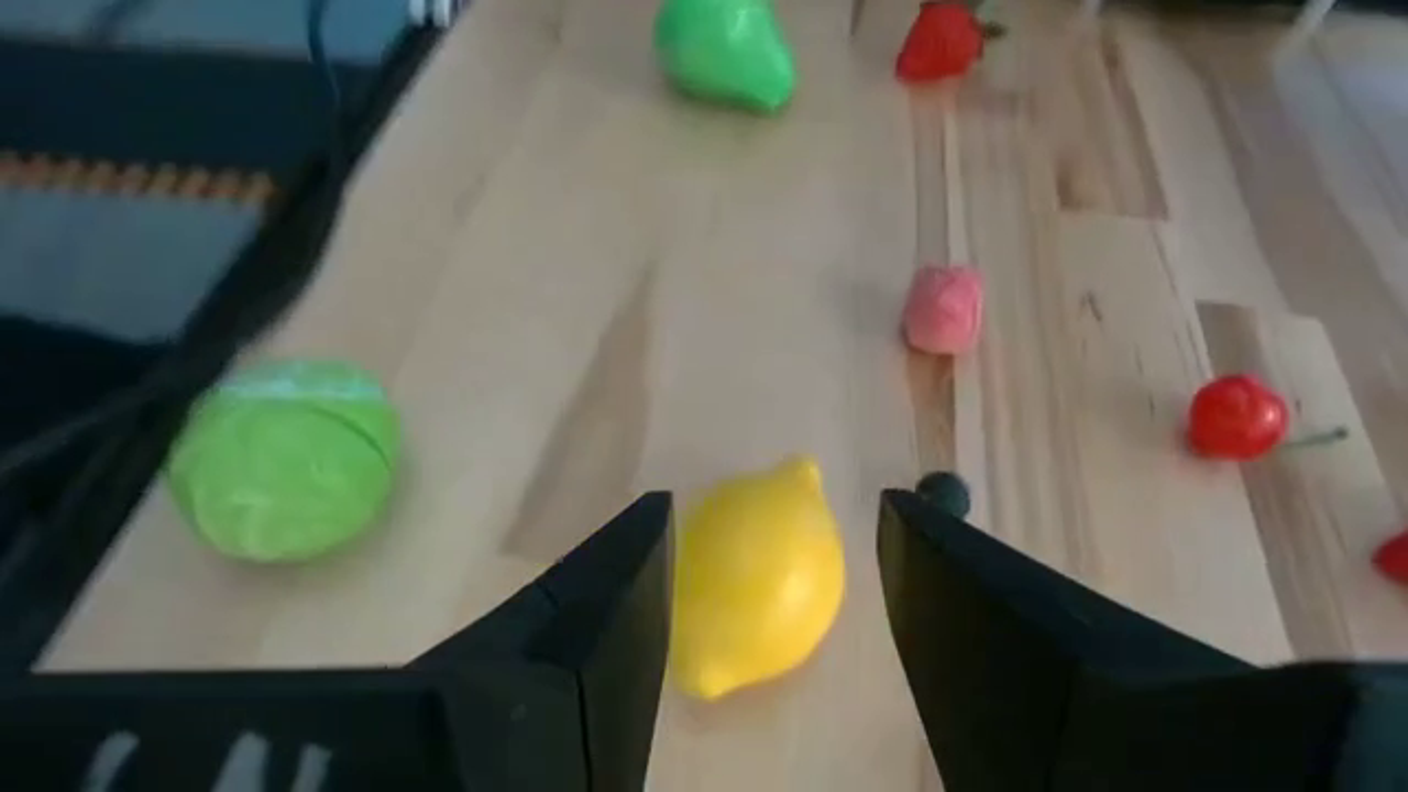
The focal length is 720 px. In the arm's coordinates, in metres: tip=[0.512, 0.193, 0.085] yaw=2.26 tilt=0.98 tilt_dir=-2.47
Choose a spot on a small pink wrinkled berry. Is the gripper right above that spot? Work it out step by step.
Small pink wrinkled berry: pixel (947, 289)
Spot straight below the gripper: (762, 633)
Error right in the picture ≈ 0.062 m
Error up in the picture ≈ 0.110 m
Picture right, in the arm's axes = (cos(yaw), sin(yaw)) = (cos(2.26), sin(2.26)) = (-0.636, 0.772)
Picture up, in the arm's axes = (-sin(yaw), cos(yaw)) = (-0.772, -0.636)
Move = error right · picture right + error up · picture up = 0.062 · (-0.636, 0.772) + 0.110 · (-0.772, -0.636) = (-0.124, -0.022) m
Goal = tip + move = (0.512, 0.193) + (-0.124, -0.022) = (0.388, 0.171) m
Distance to move = √((-0.124)² + (-0.022)²) = 0.126 m
Lined up (within 0.02 m)? 0.126 ≥ 0.02, so no
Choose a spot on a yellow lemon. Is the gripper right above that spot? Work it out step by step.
Yellow lemon: pixel (760, 559)
Spot straight below the gripper: (762, 633)
Error right in the picture ≈ -0.001 m
Error up in the picture ≈ 0.015 m
Picture right, in the arm's axes = (cos(yaw), sin(yaw)) = (cos(2.26), sin(2.26)) = (-0.636, 0.772)
Picture up, in the arm's axes = (-sin(yaw), cos(yaw)) = (-0.772, -0.636)
Move = error right · picture right + error up · picture up = -0.001 · (-0.636, 0.772) + 0.015 · (-0.772, -0.636) = (-0.011, -0.010) m
Goal = tip + move = (0.512, 0.193) + (-0.011, -0.010) = (0.501, 0.183) m
Distance to move = √((-0.011)² + (-0.010)²) = 0.015 m
Lined up (within 0.02 m)? 0.015 < 0.02, so yes
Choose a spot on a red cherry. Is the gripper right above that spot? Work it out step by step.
Red cherry: pixel (1239, 416)
Spot straight below the gripper: (762, 633)
Error right in the picture ≈ 0.143 m
Error up in the picture ≈ 0.068 m
Picture right, in the arm's axes = (cos(yaw), sin(yaw)) = (cos(2.26), sin(2.26)) = (-0.636, 0.772)
Picture up, in the arm's axes = (-sin(yaw), cos(yaw)) = (-0.772, -0.636)
Move = error right · picture right + error up · picture up = 0.143 · (-0.636, 0.772) + 0.068 · (-0.772, -0.636) = (-0.143, 0.067) m
Goal = tip + move = (0.512, 0.193) + (-0.143, 0.067) = (0.369, 0.260) m
Distance to move = √((-0.143)² + 0.067²) = 0.158 m
Lined up (within 0.02 m)? 0.158 ≥ 0.02, so no
